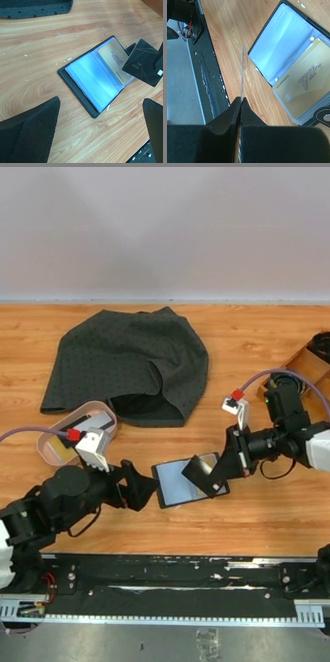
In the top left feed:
The left-right offset of the dark card at (142, 62) with respect to the end effector is 62 millimeters to the right.
In the gripper's forward direction, the gap from the tips to the yellowish-tan card at (115, 60) measures 143 millimeters.
Depth-wise, along the approach, the dark card at (142, 62) lies in front of the fingers by 93 millimeters.
Relative to the gripper, the yellowish-tan card at (115, 60) is on the right.
